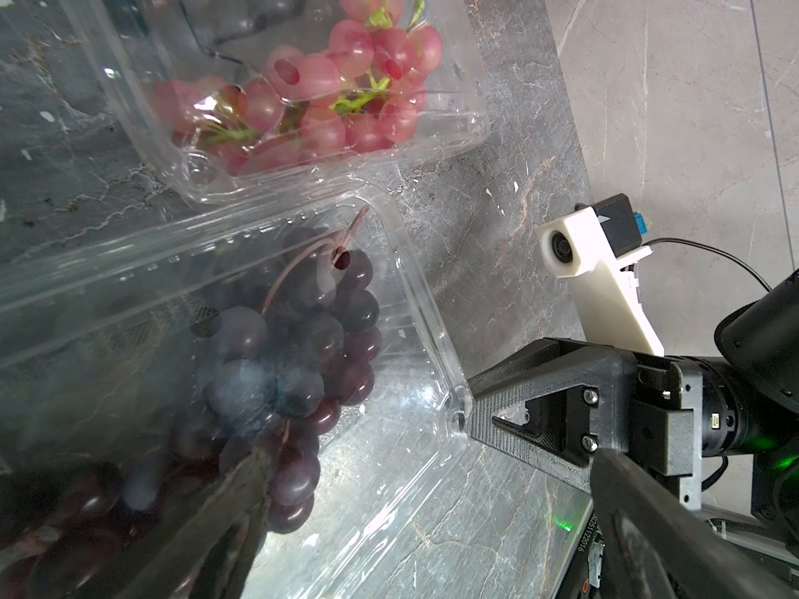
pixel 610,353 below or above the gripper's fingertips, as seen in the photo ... above
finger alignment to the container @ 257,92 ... left by 7.0 centimetres, up by 9.3 centimetres
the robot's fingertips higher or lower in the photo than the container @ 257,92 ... lower
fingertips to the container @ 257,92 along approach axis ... 9.3 centimetres
